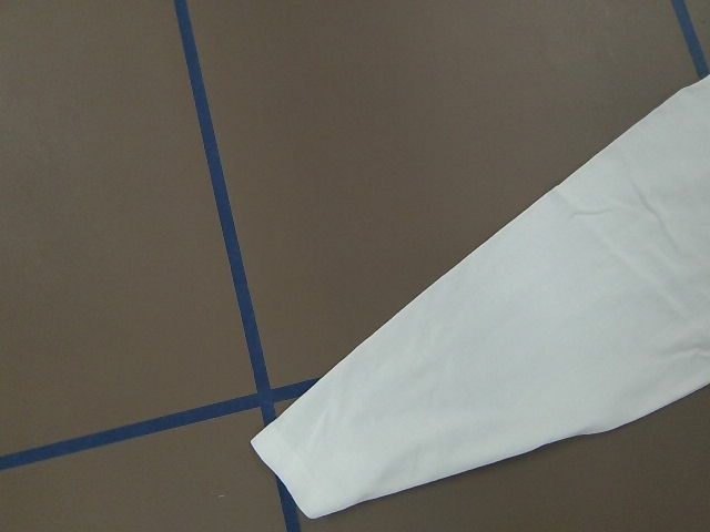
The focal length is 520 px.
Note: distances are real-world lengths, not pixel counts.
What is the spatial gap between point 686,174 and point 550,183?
10.7cm

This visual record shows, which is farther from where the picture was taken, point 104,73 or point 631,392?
point 104,73

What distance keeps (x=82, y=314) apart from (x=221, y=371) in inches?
4.45

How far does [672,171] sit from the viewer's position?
0.404m

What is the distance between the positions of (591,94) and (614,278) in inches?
5.86

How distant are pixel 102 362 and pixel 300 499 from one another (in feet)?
0.574

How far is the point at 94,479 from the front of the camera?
0.368 m

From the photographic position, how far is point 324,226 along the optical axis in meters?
0.397

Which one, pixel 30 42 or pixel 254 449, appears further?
pixel 30 42

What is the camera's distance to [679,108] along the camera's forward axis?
0.411 m

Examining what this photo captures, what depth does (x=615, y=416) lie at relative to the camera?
37.8 centimetres

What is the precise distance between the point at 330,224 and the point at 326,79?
119mm

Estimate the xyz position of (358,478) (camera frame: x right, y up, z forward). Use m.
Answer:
(0.002, -0.149, 0.366)

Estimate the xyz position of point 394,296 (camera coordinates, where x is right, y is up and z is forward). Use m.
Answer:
(0.029, -0.021, 0.390)

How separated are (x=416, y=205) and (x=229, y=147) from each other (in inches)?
6.05

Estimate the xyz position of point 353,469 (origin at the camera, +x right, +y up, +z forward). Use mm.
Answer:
(-2, -143, 368)

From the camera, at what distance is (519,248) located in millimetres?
395

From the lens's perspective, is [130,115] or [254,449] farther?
[130,115]

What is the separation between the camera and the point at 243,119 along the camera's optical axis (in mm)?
408

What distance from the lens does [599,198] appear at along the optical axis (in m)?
0.401

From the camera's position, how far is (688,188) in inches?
15.84
